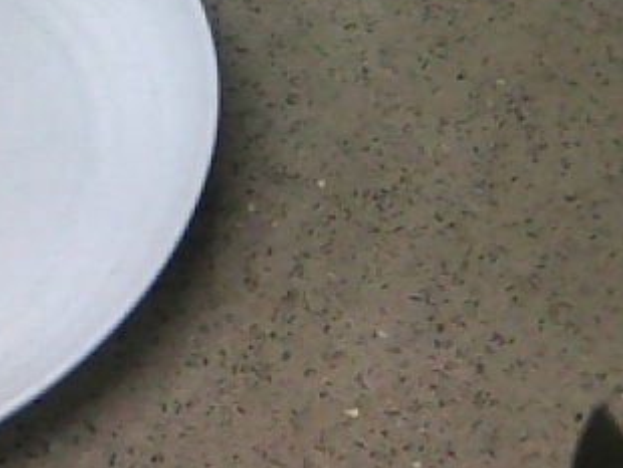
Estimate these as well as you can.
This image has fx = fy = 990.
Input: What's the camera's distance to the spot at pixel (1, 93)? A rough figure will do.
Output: 0.30 m
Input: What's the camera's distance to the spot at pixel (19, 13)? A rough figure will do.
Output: 0.31 m
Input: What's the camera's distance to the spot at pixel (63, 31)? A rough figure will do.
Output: 0.30 m
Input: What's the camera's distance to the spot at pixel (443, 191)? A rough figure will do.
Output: 0.29 m
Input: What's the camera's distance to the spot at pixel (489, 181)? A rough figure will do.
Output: 0.30 m
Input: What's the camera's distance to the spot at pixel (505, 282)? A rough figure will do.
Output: 0.28 m
